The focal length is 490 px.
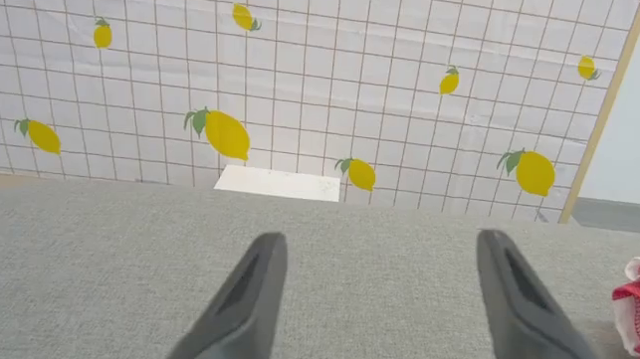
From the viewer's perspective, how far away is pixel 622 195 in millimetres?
1142

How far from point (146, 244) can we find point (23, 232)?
92 millimetres

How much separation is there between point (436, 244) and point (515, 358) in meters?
0.29

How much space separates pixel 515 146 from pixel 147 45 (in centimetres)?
68.6

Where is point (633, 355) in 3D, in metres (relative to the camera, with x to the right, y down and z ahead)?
(0.188, 0.105, 0.273)

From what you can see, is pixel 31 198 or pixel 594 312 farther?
pixel 31 198

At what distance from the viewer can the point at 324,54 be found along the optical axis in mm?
871

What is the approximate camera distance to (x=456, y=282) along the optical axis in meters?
0.34

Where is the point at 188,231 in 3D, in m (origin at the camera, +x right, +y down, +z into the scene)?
(-0.099, 0.039, 0.377)

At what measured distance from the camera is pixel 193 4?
84.9 cm

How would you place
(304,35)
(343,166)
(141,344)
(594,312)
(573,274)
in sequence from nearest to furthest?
(141,344), (594,312), (573,274), (304,35), (343,166)

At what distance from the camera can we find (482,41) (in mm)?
839

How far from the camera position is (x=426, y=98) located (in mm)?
891

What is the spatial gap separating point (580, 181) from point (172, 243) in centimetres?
84.3

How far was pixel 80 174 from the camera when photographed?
1.01 meters

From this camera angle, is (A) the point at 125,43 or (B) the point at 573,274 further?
(A) the point at 125,43

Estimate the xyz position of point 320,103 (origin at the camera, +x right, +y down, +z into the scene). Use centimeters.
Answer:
(-0.1, -13.8, 91.0)

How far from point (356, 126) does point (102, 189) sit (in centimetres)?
56.3

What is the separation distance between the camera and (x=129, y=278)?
1.052 feet

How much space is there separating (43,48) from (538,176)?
93.5cm

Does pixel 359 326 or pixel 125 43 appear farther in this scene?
pixel 125 43

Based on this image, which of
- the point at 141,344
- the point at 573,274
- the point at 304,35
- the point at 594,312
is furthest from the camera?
the point at 304,35

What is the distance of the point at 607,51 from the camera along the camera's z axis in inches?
32.59
